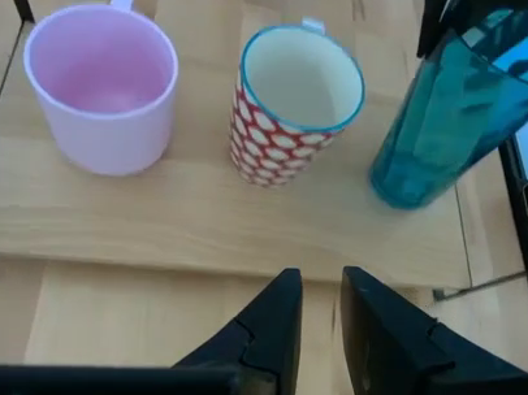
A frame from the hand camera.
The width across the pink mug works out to 8.4 centimeters.
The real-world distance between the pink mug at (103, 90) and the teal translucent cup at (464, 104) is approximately 26.0 centimeters.
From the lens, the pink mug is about 32.0 centimeters away.
